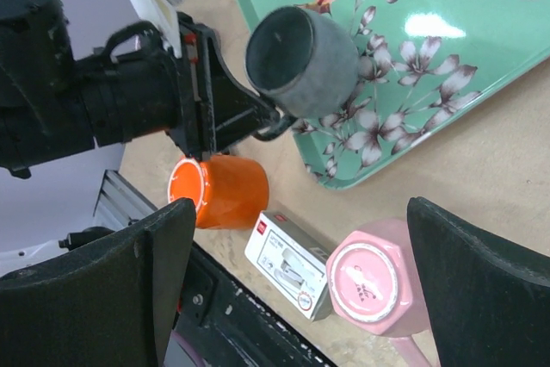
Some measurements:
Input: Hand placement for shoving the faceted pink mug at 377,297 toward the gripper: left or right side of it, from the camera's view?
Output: right
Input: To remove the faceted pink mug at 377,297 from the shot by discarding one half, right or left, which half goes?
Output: right
